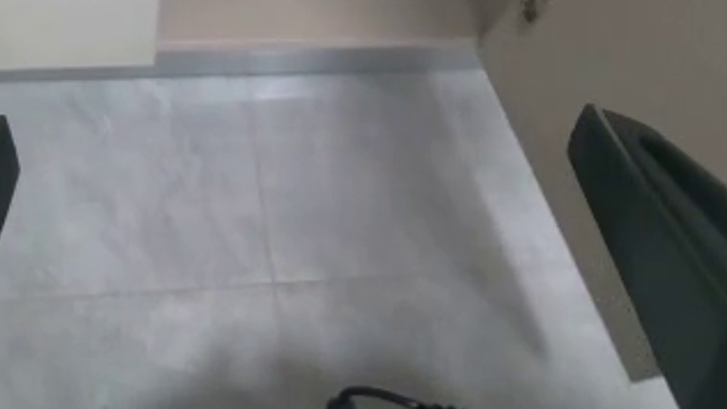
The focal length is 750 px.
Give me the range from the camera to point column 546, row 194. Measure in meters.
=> About 0.850 meters
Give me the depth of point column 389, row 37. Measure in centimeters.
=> About 82.1 centimeters
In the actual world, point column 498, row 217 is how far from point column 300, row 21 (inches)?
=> About 13.5 inches
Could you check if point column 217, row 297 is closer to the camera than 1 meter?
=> Yes
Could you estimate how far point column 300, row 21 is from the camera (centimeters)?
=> About 78.6 centimeters
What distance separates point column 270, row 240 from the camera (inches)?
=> About 33.1 inches
